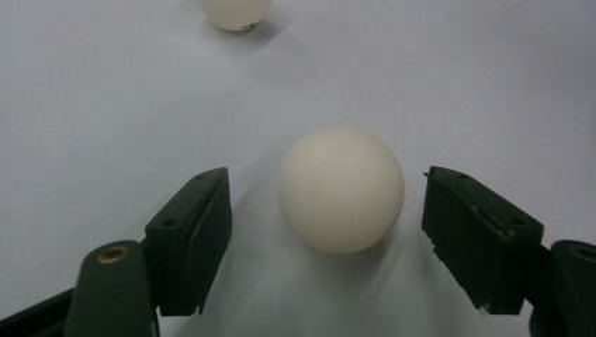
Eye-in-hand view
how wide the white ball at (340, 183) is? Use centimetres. 3.7 centimetres
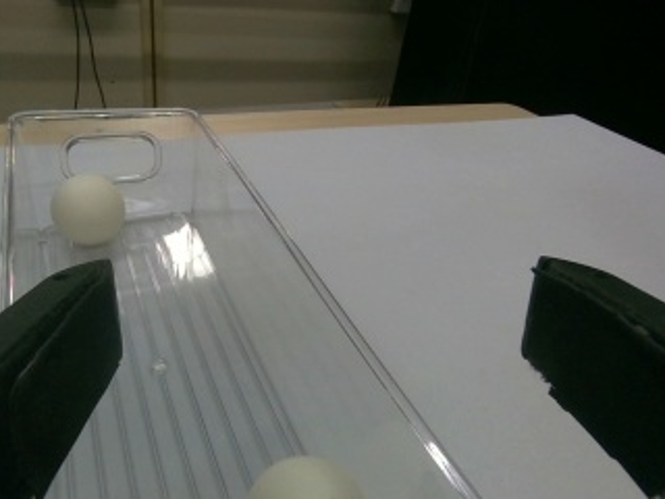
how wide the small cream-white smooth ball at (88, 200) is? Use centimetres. 4.0 centimetres
